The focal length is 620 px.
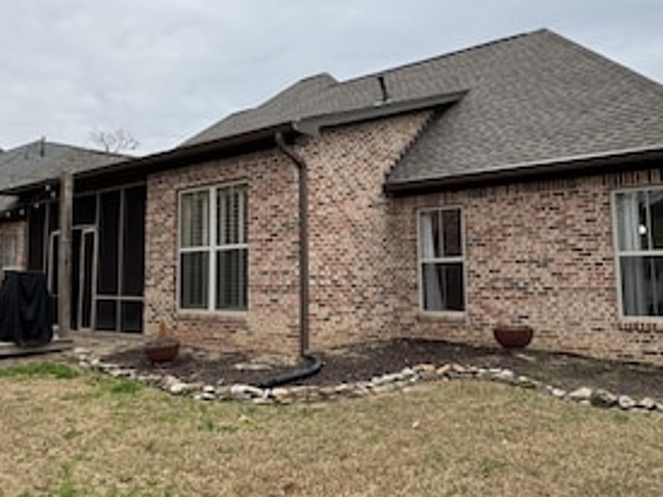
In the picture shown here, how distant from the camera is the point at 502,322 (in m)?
9.94

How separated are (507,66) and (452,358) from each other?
7.07 metres

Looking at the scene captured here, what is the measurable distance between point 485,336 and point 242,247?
160 inches

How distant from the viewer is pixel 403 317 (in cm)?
1094

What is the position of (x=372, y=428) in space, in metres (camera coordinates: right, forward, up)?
(0.34, 6.03, -1.65)

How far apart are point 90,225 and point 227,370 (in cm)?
575

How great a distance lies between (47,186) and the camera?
40.8 ft

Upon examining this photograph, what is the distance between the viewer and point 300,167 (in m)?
9.11

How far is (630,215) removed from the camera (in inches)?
358

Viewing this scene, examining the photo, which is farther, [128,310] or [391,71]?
[391,71]

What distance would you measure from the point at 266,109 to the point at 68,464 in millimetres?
13218

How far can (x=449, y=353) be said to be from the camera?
31.4 ft

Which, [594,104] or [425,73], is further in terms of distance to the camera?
[425,73]

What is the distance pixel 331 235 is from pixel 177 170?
3.07 metres

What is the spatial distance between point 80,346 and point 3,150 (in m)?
23.5

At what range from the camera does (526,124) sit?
10.7m

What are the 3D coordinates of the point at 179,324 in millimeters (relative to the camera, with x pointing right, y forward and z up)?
(-2655, 10531, -1244)

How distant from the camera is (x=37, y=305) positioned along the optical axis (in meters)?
9.71

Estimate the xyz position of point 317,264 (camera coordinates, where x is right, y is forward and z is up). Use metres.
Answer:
(-0.28, 9.39, -0.18)

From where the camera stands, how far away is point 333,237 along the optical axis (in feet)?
32.1

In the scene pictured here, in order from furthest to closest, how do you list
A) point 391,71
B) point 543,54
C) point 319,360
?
point 391,71 → point 543,54 → point 319,360

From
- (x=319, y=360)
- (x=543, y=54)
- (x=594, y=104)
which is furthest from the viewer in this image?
(x=543, y=54)
